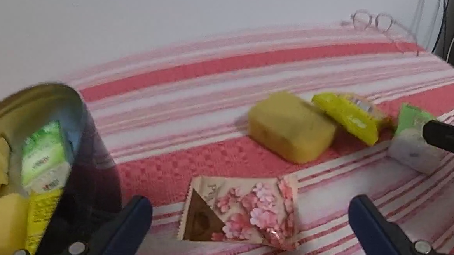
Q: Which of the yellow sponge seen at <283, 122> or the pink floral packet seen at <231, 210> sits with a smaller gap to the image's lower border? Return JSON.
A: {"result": "the pink floral packet"}
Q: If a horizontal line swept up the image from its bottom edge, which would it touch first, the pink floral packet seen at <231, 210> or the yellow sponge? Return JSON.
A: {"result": "the pink floral packet"}
